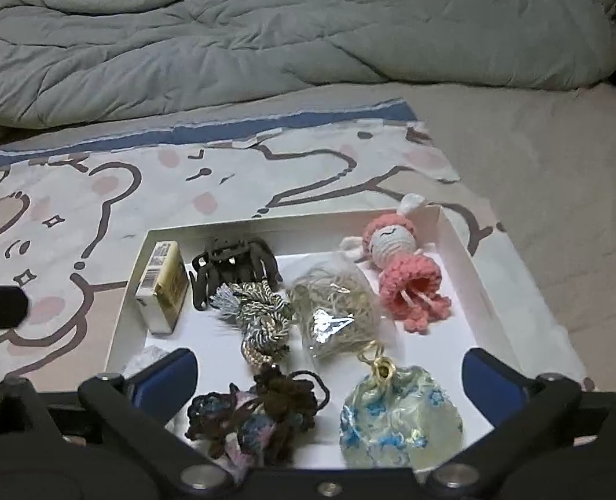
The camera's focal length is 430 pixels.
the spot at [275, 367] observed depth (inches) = 12
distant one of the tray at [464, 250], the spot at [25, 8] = spot at [25, 8]
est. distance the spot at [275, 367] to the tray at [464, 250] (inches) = 8
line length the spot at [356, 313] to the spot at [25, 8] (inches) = 42
